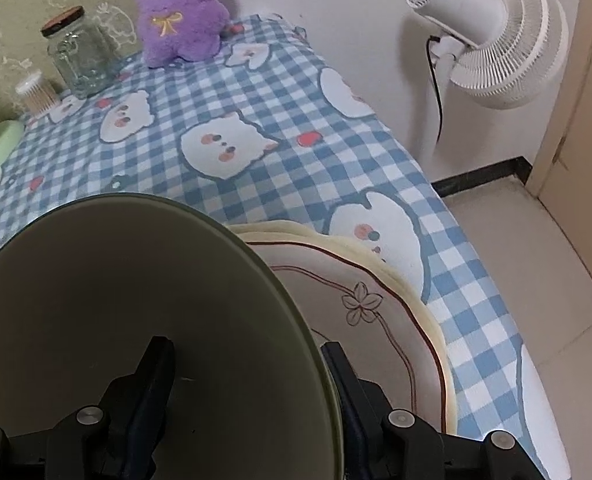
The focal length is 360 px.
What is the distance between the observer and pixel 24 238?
0.088 metres

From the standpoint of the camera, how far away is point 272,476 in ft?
0.238

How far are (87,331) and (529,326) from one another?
3.640 feet

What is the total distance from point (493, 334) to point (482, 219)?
41.27 inches

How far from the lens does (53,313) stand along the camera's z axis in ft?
0.327

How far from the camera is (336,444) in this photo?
6.1 centimetres

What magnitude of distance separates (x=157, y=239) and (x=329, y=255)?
4.07 inches

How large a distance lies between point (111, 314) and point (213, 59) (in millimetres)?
436

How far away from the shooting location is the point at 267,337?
0.077 m

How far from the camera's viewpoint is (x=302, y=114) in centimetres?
33.7

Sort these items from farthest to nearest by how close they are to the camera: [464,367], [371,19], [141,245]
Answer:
[371,19] > [464,367] > [141,245]

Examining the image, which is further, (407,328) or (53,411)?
(407,328)

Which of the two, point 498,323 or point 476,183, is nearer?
point 498,323

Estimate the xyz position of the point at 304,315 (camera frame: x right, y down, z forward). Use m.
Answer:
(0.005, 0.037, 0.175)

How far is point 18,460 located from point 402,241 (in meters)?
0.236

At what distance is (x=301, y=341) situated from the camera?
68 millimetres

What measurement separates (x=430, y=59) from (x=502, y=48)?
0.432 feet

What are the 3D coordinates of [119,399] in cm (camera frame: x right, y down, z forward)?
(-4.3, 4.0, 7.5)

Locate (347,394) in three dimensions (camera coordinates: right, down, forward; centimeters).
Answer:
(1.4, 3.9, 8.6)

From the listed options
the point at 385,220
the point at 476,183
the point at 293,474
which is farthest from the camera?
the point at 476,183

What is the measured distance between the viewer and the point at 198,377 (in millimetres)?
100

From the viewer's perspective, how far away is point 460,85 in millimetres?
544

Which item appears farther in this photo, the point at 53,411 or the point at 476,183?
the point at 476,183
